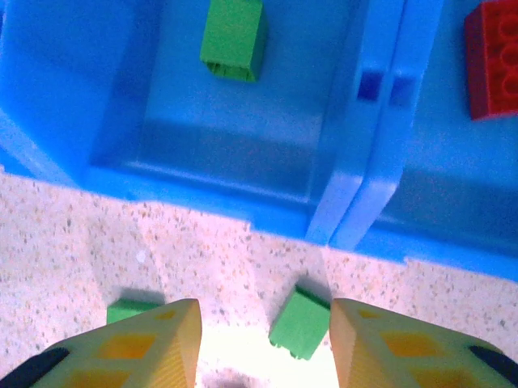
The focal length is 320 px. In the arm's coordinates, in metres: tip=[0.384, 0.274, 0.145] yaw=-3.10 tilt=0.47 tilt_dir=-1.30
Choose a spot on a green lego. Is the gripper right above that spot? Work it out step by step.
Green lego: pixel (301, 326)
Going straight down, the gripper lands at: (285, 245)
Offset right in the picture ≈ 0.011 m
Offset up in the picture ≈ -0.051 m
Picture right, in the arm's axes = (cos(yaw), sin(yaw)) = (cos(-3.10), sin(-3.10)) = (-0.999, -0.042)
Picture up, in the arm's axes = (-sin(yaw), cos(yaw)) = (0.042, -0.999)
Move = offset right * picture right + offset up * picture up = 0.011 * (-0.999, -0.042) + (-0.051) * (0.042, -0.999) = (-0.013, 0.050) m
New position = tip + move = (0.384, 0.274) + (-0.013, 0.050) = (0.371, 0.324) m
Length of the move = sqrt((-0.013)^2 + 0.050^2) = 0.052 m
Lined up (within 0.02 m)? 0.052 >= 0.02, so no
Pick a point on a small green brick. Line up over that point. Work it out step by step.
Small green brick: pixel (125, 309)
Going straight down, the gripper lands at: (285, 245)
Offset right in the picture ≈ -0.114 m
Offset up in the picture ≈ -0.045 m
Picture right, in the arm's axes = (cos(yaw), sin(yaw)) = (cos(-3.10), sin(-3.10)) = (-0.999, -0.042)
Picture up, in the arm's axes = (-sin(yaw), cos(yaw)) = (0.042, -0.999)
Move = offset right * picture right + offset up * picture up = -0.114 * (-0.999, -0.042) + (-0.045) * (0.042, -0.999) = (0.112, 0.050) m
New position = tip + move = (0.384, 0.274) + (0.112, 0.050) = (0.496, 0.324) m
Length of the move = sqrt(0.112^2 + 0.050^2) = 0.123 m
Already lined up (within 0.02 m)? 0.123 >= 0.02, so no
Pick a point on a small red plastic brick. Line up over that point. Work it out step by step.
Small red plastic brick: pixel (491, 24)
Going straight down, the gripper lands at: (285, 245)
Offset right in the picture ≈ 0.122 m
Offset up in the picture ≈ 0.133 m
Picture right, in the arm's axes = (cos(yaw), sin(yaw)) = (cos(-3.10), sin(-3.10)) = (-0.999, -0.042)
Picture up, in the arm's axes = (-sin(yaw), cos(yaw)) = (0.042, -0.999)
Move = offset right * picture right + offset up * picture up = 0.122 * (-0.999, -0.042) + 0.133 * (0.042, -0.999) = (-0.116, -0.138) m
New position = tip + move = (0.384, 0.274) + (-0.116, -0.138) = (0.268, 0.136) m
Length of the move = sqrt((-0.116)^2 + (-0.138)^2) = 0.180 m
Already lined up (within 0.02 m)? 0.180 >= 0.02, so no
